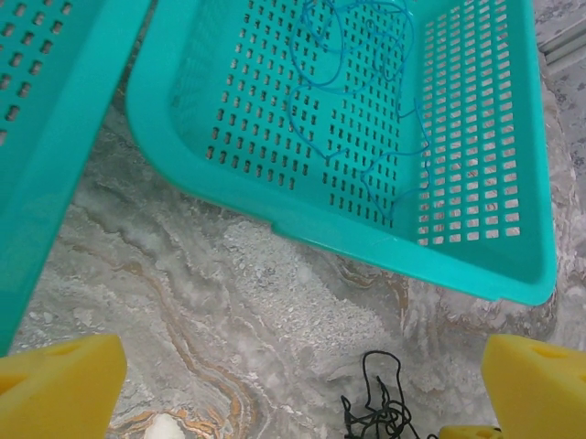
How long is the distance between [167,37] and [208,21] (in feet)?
0.408

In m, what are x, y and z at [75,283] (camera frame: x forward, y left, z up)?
(0.187, 0.116, -0.034)

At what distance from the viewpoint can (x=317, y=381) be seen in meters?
0.244

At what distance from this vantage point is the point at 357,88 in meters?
0.323

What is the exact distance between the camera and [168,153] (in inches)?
4.70

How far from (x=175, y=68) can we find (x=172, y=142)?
0.098 feet

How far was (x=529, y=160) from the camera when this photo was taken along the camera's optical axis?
25.4 centimetres

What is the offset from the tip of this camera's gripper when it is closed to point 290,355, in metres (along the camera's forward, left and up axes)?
(0.145, 0.006, -0.055)

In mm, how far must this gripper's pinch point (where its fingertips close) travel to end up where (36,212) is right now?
82

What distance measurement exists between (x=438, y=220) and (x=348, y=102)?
12.6 cm

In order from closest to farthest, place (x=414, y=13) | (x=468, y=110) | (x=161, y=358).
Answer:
(x=161, y=358) < (x=468, y=110) < (x=414, y=13)

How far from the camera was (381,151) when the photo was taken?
32.2 cm

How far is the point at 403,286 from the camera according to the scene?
302mm

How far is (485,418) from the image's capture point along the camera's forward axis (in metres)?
0.317

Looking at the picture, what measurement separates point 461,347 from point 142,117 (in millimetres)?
321

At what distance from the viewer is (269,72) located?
0.276 metres

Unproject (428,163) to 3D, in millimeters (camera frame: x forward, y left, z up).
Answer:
(320, -117, 51)

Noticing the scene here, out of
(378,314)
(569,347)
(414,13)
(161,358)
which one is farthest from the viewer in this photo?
(569,347)

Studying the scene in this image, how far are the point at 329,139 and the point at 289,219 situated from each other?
0.555ft

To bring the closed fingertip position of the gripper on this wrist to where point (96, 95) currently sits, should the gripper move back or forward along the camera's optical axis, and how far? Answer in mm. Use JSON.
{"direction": "forward", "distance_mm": 19}

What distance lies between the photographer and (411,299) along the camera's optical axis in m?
0.304

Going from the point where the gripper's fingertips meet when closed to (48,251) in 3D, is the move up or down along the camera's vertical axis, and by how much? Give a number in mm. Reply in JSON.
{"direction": "up", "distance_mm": 26}

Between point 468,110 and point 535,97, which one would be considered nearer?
point 535,97

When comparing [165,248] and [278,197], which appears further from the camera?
[165,248]

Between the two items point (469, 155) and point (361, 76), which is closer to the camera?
point (469, 155)

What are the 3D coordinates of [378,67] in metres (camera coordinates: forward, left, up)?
(0.343, -0.078, 0.147)

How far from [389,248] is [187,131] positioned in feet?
0.487
